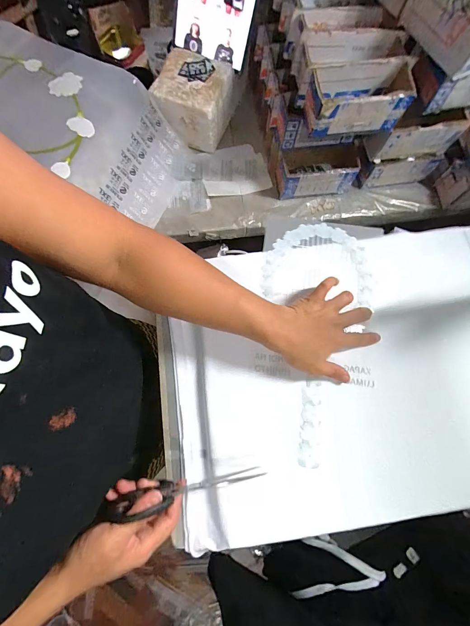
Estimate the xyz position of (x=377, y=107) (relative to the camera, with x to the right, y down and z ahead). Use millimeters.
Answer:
(223, -323, 457)

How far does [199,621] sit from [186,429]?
1083 millimetres

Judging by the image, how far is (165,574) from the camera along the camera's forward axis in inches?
41.94

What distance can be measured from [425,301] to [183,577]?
1.252 meters

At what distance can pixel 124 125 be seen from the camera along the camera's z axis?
1.774 feet

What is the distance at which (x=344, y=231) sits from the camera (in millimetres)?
489

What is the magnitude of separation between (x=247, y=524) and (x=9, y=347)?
0.351m

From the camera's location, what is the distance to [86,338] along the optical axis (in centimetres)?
27.8

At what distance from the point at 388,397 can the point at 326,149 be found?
1.659ft

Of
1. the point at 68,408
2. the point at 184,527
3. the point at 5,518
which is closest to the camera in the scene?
the point at 5,518

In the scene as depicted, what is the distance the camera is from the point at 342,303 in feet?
1.334

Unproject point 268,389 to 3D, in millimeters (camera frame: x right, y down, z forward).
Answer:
(48, 110, 418)

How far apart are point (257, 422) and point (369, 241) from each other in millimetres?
343

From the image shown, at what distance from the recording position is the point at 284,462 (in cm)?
39.4

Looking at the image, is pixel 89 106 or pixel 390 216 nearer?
pixel 89 106

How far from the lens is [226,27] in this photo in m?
0.582

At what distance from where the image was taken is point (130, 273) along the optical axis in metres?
0.298

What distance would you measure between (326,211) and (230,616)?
0.738 m

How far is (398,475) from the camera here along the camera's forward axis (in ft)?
1.292

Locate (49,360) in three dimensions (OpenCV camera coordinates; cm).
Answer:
(-14.6, 3.8, 22.9)

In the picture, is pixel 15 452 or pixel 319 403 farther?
pixel 319 403

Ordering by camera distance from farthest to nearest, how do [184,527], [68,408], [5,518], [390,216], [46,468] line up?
1. [390,216]
2. [184,527]
3. [68,408]
4. [46,468]
5. [5,518]

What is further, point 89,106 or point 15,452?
point 89,106
